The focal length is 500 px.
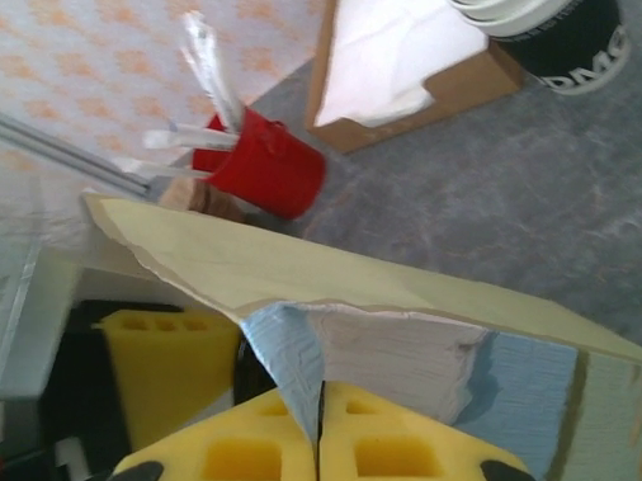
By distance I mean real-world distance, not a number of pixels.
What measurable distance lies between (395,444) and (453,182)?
0.37 meters

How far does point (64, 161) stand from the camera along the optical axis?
0.91 meters

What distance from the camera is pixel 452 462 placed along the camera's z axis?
0.212 ft

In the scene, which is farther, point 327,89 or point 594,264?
point 327,89

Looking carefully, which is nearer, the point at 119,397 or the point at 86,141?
the point at 119,397

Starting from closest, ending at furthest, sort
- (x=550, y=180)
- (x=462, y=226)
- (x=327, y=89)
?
(x=550, y=180), (x=462, y=226), (x=327, y=89)

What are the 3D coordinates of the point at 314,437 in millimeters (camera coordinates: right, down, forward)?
(-1, 28, 72)

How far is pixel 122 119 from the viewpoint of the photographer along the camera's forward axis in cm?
84.3

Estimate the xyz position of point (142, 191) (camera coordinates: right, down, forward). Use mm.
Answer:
(-363, -101, 1004)

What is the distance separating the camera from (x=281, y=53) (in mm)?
700

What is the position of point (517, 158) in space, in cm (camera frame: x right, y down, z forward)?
(15.2, -6.4, 38.2)

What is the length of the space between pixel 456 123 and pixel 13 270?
401 millimetres

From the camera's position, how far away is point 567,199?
0.34 metres

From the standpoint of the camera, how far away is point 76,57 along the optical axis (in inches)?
28.46

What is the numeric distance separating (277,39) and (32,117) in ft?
1.57

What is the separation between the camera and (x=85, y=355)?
6.56 inches

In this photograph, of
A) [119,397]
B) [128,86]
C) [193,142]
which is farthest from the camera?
[128,86]

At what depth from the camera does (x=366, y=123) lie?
471 mm

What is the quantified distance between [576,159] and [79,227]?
0.34 m

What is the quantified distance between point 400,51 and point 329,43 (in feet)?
0.41

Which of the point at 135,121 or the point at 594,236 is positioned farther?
the point at 135,121

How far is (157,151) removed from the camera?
0.92 m

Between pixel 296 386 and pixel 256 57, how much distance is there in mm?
697
